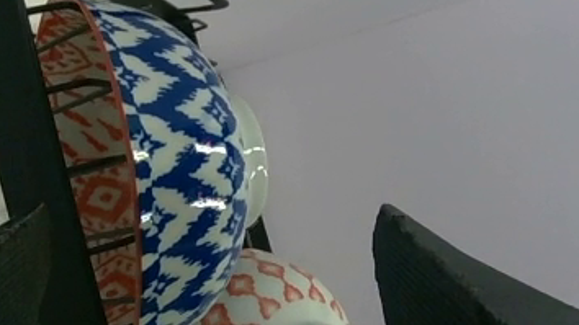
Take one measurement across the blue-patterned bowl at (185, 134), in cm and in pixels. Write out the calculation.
Actual size ≈ 8.7 cm
Edge pixels: (155, 17), (198, 319)
Size in the image = √((198 - 155)² + (319 - 17)²) = 305 px
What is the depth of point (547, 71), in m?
1.006
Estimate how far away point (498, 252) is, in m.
0.996
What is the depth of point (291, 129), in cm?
107.0
